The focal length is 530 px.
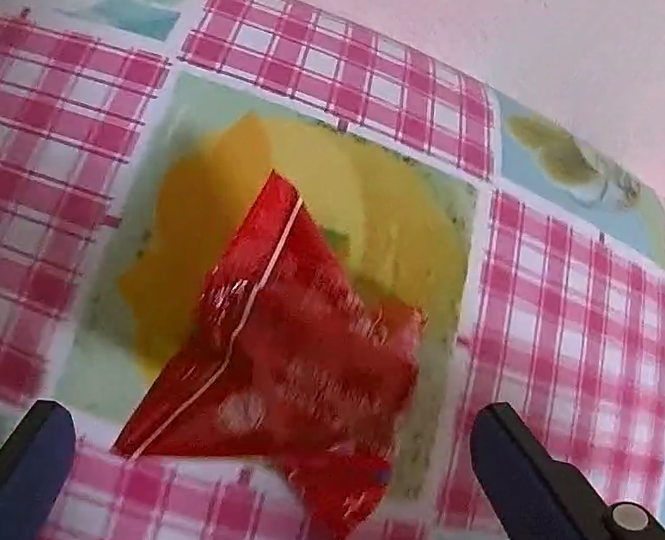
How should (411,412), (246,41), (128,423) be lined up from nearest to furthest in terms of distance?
(128,423) < (411,412) < (246,41)

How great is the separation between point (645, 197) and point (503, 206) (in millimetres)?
89

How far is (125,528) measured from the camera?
0.348 ft

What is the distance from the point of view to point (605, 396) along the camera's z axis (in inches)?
6.45

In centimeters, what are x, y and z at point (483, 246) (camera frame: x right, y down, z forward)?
(4.8, -0.7, 16.3)

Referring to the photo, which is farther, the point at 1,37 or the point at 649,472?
the point at 649,472

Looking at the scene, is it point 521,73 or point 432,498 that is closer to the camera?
point 432,498

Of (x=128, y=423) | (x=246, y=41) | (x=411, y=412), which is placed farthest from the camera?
(x=246, y=41)

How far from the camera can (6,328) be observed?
0.361 feet

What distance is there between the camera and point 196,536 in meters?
0.111

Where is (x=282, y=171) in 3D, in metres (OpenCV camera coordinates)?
(-0.014, -0.028, 0.148)

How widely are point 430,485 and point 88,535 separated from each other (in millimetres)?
89

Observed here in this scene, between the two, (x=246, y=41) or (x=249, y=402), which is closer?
(x=249, y=402)

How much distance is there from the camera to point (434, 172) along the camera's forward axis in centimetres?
16.6

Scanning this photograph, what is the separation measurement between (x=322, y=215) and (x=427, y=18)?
0.081 m

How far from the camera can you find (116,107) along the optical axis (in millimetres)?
137

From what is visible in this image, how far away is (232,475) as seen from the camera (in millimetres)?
119

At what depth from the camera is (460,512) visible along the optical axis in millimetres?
135

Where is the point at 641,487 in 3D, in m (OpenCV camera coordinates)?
(0.117, 0.080, 0.160)

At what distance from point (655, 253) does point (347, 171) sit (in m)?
0.141

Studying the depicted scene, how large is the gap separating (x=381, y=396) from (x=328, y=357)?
18 millimetres

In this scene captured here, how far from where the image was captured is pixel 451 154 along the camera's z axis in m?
0.170

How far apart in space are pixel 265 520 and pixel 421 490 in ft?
0.142
